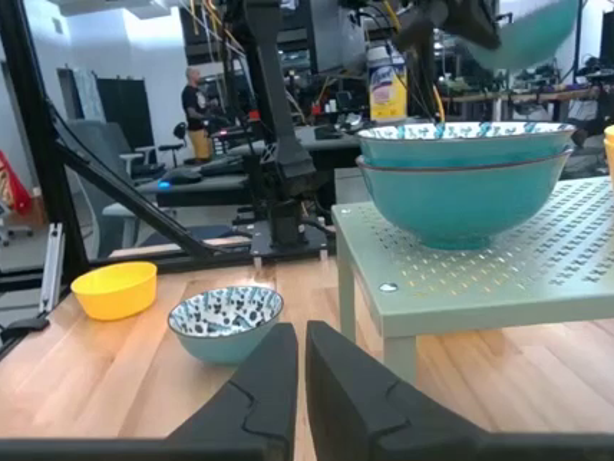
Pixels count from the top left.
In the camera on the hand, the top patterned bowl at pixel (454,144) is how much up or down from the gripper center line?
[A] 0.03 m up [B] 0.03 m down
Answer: [A] 0.03 m up
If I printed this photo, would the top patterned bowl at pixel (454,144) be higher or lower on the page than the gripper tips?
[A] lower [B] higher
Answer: [B] higher
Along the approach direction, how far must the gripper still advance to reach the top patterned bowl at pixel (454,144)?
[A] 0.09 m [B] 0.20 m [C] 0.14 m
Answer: [C] 0.14 m
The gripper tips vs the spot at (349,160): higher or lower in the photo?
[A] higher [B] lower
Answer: [B] lower
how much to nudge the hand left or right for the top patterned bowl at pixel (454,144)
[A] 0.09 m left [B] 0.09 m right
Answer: [B] 0.09 m right
